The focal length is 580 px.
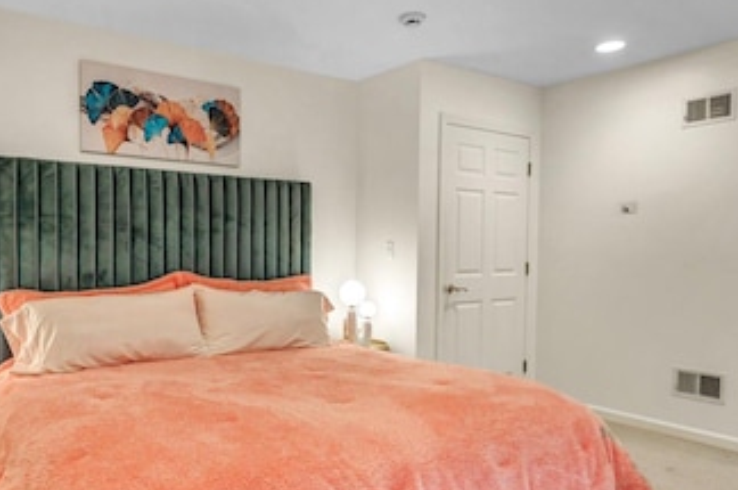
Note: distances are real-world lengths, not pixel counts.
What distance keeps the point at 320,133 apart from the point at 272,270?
1.14 m

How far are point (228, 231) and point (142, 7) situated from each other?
138cm

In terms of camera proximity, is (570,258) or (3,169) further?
(570,258)

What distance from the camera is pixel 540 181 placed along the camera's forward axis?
4.96 metres

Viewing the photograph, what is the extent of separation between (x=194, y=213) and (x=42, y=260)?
950 millimetres

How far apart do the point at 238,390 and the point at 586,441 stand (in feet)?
4.32

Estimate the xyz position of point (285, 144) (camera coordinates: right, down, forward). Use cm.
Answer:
(-63, -71, 411)

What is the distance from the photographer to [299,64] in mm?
4063

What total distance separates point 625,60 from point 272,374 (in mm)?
3297

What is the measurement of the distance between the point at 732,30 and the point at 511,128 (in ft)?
4.70

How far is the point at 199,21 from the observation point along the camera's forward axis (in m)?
3.21

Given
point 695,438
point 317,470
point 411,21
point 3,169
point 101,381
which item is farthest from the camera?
point 695,438

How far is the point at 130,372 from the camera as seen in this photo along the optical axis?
2461mm

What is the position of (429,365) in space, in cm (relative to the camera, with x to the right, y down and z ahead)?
(26, 58, 280)

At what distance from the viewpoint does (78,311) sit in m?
2.60

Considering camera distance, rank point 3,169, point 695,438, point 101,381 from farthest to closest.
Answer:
point 695,438
point 3,169
point 101,381

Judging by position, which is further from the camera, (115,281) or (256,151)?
(256,151)

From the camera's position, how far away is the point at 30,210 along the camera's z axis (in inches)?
112

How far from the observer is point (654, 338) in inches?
168

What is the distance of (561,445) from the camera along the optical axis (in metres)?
2.14

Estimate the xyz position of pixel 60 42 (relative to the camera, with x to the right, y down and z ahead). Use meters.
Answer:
(-1.76, -1.15, 3.08)

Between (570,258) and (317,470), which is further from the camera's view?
(570,258)

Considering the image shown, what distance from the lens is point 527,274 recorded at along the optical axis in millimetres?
4901
